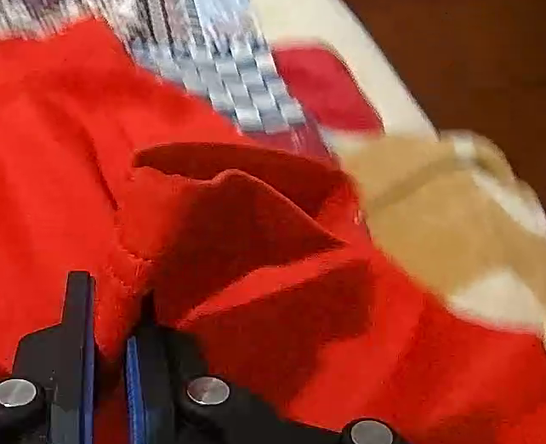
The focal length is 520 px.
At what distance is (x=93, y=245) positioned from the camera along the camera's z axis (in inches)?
9.43

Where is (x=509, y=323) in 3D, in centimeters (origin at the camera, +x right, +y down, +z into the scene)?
(12.1, 5.1, 23.9)

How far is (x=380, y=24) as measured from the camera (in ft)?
3.52

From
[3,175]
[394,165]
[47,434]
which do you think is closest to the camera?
[47,434]

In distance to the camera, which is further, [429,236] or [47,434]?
[429,236]

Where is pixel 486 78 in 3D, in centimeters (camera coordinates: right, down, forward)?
(46.7, -27.3, 101.2)

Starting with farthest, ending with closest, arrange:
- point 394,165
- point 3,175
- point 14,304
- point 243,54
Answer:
1. point 243,54
2. point 394,165
3. point 3,175
4. point 14,304

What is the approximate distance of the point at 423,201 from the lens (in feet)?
0.91

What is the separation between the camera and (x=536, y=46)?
1077mm

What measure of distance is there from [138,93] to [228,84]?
8.1cm

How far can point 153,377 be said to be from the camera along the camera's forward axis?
0.09m

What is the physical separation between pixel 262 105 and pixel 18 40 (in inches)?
6.60

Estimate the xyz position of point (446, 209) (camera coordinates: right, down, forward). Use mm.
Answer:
(95, -4, 275)

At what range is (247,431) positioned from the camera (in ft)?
0.25

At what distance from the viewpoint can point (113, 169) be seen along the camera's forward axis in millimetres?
259

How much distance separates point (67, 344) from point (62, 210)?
6.77 inches

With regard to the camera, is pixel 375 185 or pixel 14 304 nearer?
pixel 14 304

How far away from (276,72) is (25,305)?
233 mm

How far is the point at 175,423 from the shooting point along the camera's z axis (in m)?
0.08

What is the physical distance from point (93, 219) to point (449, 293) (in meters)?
0.18

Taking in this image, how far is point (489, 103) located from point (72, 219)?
94.1cm

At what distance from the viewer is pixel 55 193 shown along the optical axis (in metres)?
0.25

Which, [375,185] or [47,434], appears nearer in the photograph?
[47,434]
